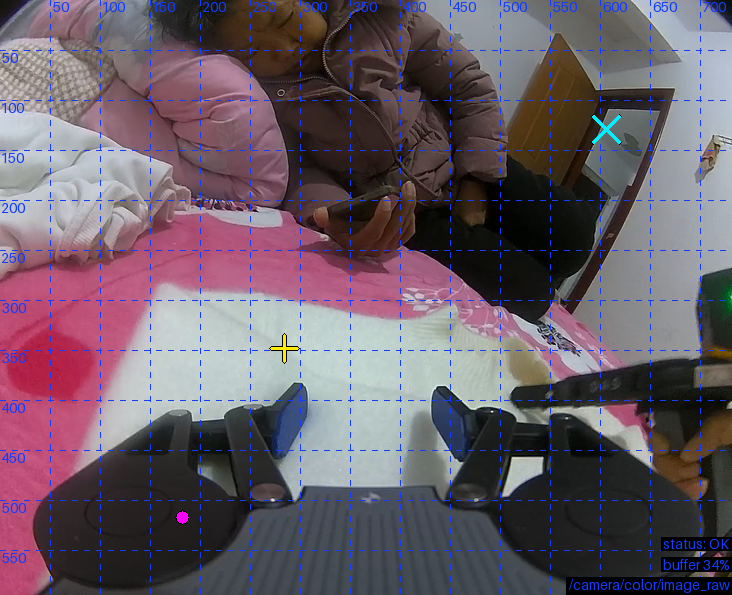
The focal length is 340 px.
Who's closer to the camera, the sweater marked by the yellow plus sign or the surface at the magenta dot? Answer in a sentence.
From the camera's viewpoint, the closer of the sweater marked by the yellow plus sign and the surface at the magenta dot is the surface at the magenta dot.
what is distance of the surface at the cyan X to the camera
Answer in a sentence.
The distance from the camera to the surface at the cyan X is 81.7 in.
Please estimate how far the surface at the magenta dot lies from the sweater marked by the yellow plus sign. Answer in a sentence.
In the real scene, the surface at the magenta dot and the sweater marked by the yellow plus sign are separated by 5.3 in, point to point.
